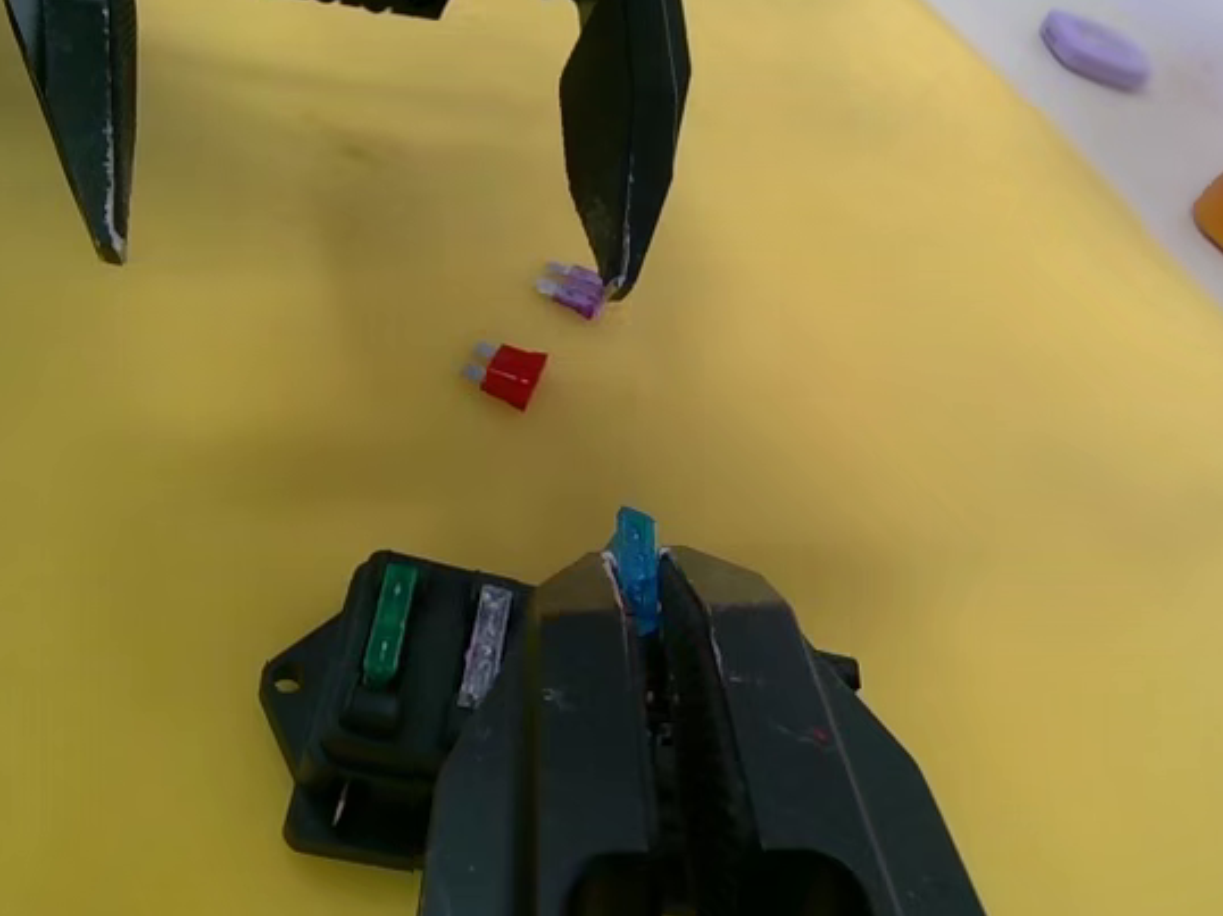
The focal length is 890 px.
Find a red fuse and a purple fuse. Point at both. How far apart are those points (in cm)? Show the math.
Red fuse: pixel (508, 373), depth ≈ 22.2 cm
Purple fuse: pixel (573, 287), depth ≈ 25.7 cm
Gap in the image plane ≈ 3.5 cm
Depth gap = 25.7 − 22.2 = 3.5 cm
Straight-line distance = √(gap in the image plane² + depth gap²) = √(3.5² + 3.5²) = 4.9 cm
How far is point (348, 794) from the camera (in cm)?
14.5
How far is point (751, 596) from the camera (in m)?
0.08
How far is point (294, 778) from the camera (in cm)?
14.7
